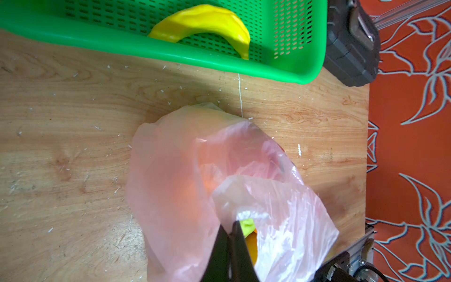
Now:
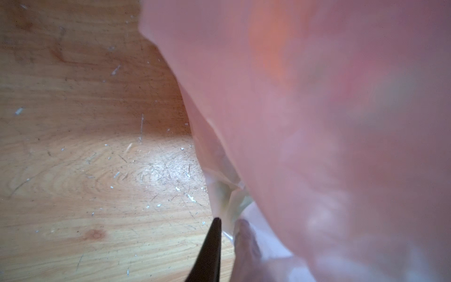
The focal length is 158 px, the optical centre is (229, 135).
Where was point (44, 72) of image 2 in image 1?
[72, 202]
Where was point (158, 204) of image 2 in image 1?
[140, 276]
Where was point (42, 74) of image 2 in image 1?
[71, 203]
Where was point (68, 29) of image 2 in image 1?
[91, 175]
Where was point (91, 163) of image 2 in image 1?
[93, 255]
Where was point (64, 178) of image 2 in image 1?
[71, 272]
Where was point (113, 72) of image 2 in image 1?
[115, 192]
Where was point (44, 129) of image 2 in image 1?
[65, 238]
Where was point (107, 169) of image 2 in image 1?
[104, 257]
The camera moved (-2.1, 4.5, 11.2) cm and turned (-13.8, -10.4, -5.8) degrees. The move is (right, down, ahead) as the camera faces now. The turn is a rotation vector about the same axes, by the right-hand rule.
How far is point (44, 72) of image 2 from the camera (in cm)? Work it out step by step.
In image 1: (72, 202)
Lens distortion: small, but non-square pixels can throw off triangulation
Estimated depth ~ 10.7 cm
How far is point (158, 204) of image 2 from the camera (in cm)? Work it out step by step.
In image 1: (140, 276)
Lens distortion: small, but non-square pixels can throw off triangulation
Estimated depth ~ 15.8 cm
